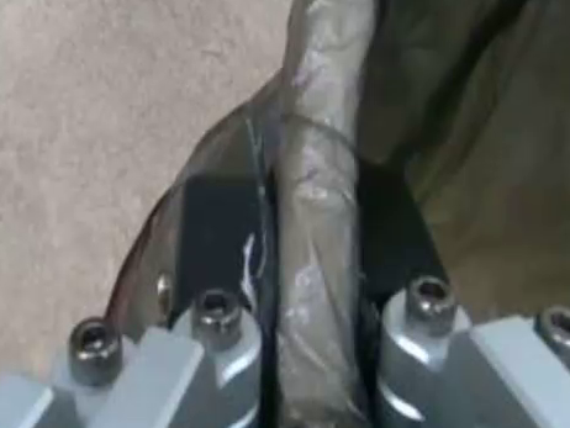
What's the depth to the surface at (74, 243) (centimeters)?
29 centimeters.
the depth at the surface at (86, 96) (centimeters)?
32 centimeters.
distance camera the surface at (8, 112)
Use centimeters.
29 centimeters.
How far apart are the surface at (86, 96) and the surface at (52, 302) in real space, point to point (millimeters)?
88 millimeters.
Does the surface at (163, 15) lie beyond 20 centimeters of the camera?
Yes.
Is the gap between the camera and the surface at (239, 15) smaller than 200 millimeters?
No.
